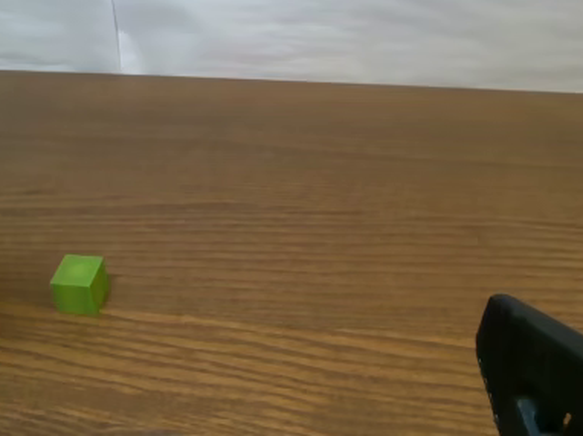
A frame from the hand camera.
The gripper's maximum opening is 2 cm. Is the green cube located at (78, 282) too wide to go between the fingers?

Yes

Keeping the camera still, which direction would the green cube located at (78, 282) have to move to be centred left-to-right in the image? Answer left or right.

Right

